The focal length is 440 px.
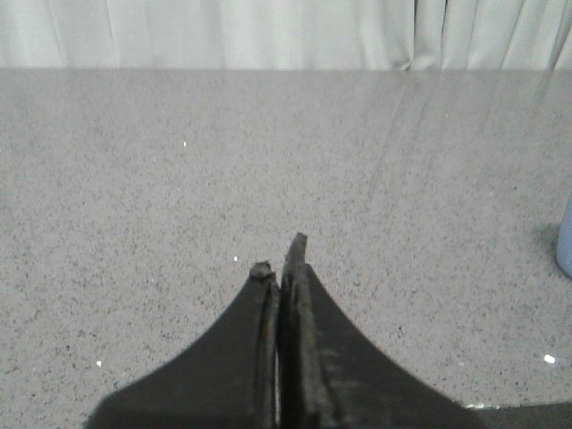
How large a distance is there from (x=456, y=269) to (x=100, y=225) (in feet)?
1.089

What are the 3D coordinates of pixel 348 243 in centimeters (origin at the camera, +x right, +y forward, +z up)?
(5.8, 41.1, -4.6)

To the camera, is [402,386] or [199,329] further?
[199,329]

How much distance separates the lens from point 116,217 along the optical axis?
1.427 feet

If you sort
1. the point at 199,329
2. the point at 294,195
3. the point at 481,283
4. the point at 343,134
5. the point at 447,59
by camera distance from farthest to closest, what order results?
the point at 447,59
the point at 343,134
the point at 294,195
the point at 481,283
the point at 199,329

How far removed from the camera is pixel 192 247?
40.2 cm

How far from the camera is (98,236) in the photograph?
0.411 m

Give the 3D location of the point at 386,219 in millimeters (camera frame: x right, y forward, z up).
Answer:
(101, 444, -25)

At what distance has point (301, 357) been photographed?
0.251ft

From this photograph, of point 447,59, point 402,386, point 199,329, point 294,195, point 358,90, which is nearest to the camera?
point 402,386

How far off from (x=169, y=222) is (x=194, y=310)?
0.385 feet

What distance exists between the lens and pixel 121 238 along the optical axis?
0.410 metres

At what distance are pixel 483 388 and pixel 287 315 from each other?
256mm

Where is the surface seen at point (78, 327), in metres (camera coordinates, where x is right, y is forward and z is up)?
(-0.154, 0.326, -0.098)

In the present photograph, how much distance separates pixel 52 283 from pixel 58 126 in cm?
30.7

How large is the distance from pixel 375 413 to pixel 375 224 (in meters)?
0.388

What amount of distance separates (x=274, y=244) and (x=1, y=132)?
1.367 ft

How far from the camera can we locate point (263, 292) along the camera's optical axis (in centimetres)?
9.8

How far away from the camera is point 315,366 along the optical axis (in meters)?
0.069

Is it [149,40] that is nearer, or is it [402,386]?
[402,386]

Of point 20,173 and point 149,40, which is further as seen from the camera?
point 149,40

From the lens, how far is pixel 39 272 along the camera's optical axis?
1.219 ft

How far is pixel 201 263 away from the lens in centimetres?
38.5
